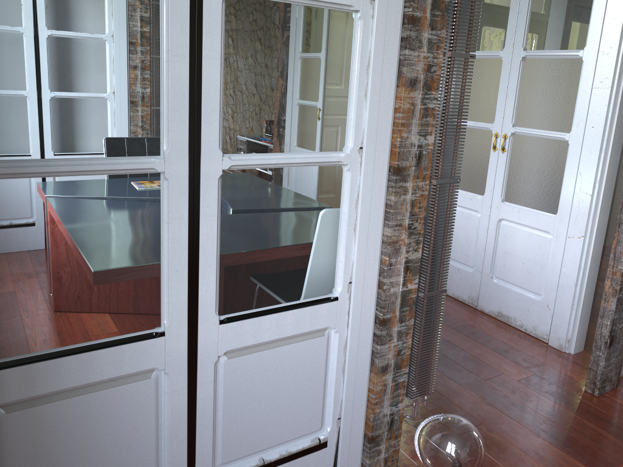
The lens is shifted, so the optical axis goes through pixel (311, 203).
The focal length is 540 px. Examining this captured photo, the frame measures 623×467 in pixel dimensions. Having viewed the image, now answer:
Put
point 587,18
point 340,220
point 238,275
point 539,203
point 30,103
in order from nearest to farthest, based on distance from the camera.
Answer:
point 30,103, point 238,275, point 340,220, point 587,18, point 539,203

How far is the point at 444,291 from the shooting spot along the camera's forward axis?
188 centimetres

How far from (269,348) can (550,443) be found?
136 centimetres

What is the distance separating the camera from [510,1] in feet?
10.3

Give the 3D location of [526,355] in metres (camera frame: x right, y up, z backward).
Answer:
(1.16, -0.82, -2.92)

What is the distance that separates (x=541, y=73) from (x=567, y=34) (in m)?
0.24

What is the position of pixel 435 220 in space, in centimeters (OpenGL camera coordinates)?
(41, -6, -179)

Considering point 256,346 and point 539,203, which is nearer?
point 256,346

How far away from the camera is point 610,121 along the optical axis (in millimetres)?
2682

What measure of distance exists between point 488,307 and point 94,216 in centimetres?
277

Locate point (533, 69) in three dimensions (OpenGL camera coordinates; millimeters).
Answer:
(1251, 753, -3030)

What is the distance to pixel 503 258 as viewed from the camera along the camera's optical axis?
3.29 meters

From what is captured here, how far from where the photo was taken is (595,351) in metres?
2.54

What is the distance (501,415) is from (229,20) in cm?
201

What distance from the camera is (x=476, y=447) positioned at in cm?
177

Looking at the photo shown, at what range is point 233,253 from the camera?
147 cm

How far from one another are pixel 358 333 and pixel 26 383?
96 centimetres

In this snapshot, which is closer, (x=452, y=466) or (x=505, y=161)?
(x=452, y=466)

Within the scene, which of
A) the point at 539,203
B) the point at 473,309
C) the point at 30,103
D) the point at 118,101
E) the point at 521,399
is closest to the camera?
the point at 30,103

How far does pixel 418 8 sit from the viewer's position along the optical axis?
1574 mm

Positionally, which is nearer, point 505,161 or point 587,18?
point 587,18

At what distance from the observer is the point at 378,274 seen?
1760 mm

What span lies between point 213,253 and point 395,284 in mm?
659
